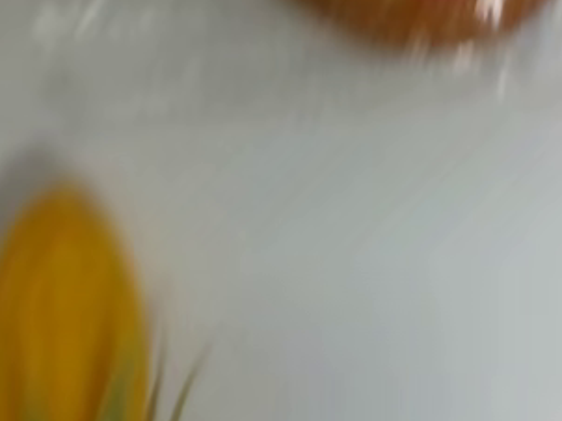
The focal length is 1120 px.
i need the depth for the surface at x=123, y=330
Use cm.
25.7
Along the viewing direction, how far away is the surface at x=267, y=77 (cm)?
25.5
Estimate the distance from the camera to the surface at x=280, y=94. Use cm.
25.5
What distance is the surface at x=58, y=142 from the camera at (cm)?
25.5
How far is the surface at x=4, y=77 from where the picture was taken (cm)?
25.2
